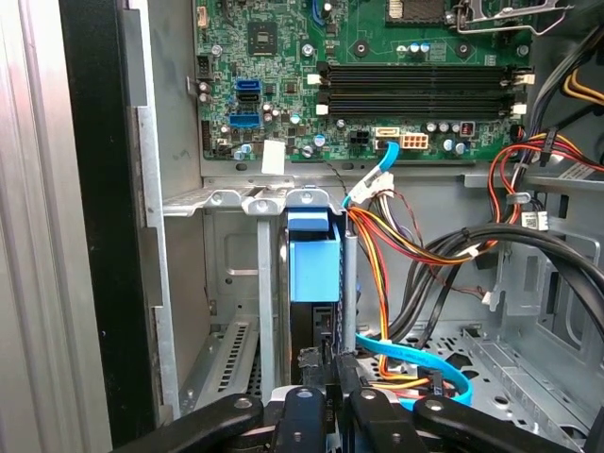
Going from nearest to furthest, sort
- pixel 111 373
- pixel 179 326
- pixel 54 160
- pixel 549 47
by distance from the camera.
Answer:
pixel 111 373, pixel 179 326, pixel 549 47, pixel 54 160

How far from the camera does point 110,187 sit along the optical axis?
0.439ft

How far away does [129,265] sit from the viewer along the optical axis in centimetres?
13.9

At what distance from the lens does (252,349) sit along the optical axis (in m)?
0.268

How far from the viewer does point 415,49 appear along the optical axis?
271 mm

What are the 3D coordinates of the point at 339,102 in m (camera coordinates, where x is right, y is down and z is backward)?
(0.027, -0.094, -0.272)

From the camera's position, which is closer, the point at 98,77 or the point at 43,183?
the point at 98,77

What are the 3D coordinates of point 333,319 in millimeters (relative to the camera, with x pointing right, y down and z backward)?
(14, 39, -167)

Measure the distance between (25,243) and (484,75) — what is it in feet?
1.290

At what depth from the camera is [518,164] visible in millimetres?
276

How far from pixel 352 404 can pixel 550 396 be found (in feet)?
0.682

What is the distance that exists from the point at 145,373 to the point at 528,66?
1.017 feet

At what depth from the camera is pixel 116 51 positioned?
0.126 meters

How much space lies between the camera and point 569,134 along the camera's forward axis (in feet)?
0.972

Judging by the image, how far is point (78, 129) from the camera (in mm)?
130

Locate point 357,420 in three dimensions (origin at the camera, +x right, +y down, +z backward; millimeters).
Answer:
(15, 51, -101)

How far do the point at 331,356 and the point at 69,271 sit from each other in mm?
265

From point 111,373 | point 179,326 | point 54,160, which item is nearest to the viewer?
point 111,373

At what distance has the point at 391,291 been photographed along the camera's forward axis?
320mm

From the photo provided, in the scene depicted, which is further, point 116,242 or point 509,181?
point 509,181

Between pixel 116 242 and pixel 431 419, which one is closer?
pixel 431 419

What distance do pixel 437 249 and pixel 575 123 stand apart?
0.161 meters
